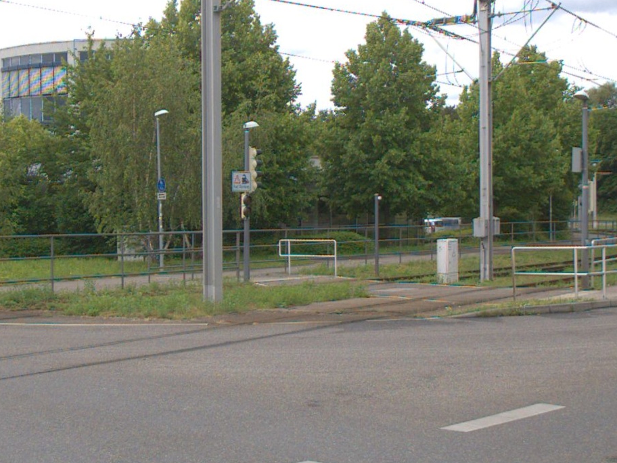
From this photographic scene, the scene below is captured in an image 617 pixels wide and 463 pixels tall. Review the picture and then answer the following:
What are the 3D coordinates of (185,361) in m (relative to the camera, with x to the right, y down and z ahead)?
(-1.41, 1.43, 12.51)

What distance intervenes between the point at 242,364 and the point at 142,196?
24.3m

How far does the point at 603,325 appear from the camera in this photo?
16.4 metres

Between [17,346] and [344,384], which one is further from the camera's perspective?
[17,346]

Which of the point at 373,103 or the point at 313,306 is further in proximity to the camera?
the point at 373,103

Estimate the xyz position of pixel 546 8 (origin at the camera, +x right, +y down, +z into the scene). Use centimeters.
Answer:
(644, -577, 3025)

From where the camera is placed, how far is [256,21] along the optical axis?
167 feet

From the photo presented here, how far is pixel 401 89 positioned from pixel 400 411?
44.2 metres

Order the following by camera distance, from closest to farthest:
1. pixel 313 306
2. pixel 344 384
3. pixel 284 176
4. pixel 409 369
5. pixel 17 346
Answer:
1. pixel 344 384
2. pixel 409 369
3. pixel 17 346
4. pixel 313 306
5. pixel 284 176

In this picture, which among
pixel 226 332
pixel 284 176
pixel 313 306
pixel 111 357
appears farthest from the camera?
pixel 284 176

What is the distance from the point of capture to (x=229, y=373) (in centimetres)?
1149

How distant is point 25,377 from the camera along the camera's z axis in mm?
11455

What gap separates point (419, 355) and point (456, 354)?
16.8 inches

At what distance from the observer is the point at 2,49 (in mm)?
69077

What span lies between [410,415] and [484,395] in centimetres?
130

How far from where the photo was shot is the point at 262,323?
17390mm

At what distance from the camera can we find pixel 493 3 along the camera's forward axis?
3132cm

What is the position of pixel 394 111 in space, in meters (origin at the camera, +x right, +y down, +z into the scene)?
(4.02, -5.41, 52.08)

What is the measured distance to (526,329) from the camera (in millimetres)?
15850

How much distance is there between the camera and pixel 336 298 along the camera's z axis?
22.6 metres

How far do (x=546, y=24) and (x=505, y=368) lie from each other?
66.2 feet

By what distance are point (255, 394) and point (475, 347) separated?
4.62m
